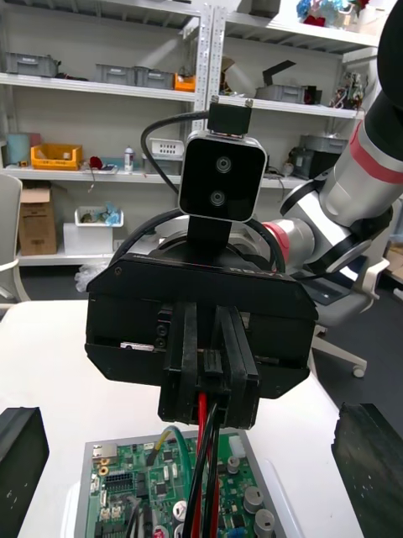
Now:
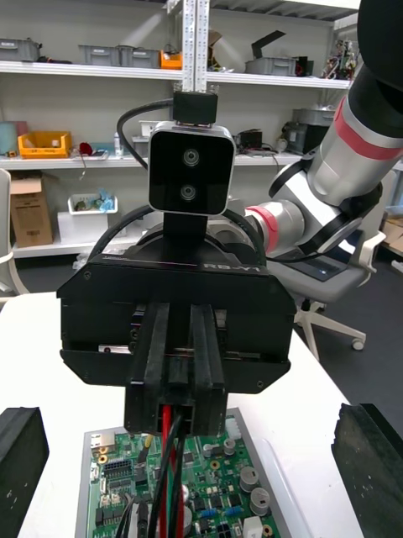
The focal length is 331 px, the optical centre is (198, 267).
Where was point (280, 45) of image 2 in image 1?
[289, 74]
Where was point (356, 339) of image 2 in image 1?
[357, 366]
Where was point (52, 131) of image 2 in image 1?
[64, 144]
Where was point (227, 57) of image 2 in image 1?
[238, 82]
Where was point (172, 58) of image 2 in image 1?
[186, 81]
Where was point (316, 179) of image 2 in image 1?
[328, 199]
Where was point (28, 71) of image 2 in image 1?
[47, 85]
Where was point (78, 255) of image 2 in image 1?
[81, 267]
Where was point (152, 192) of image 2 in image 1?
[183, 196]
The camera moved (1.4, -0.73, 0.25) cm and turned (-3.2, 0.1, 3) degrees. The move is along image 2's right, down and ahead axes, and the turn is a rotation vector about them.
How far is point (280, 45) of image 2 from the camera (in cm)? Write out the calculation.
In image 1: (289, 74)
Lens distortion: small
Without the rotation = (289, 74) rotated by (3.2, -0.1, -3) degrees = (281, 44)
Shift in x = 281 - 280 = 1 px, too small to triangulate
Depth by eye ≈ 271.4 cm
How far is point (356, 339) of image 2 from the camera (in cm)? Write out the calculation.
In image 1: (357, 366)
Lens distortion: small
Without the rotation = (357, 366) rotated by (3.2, -0.1, -3) degrees = (358, 338)
Shift in x = 358 - 356 = 2 px, too small to triangulate
Depth by eye ≈ 184.2 cm
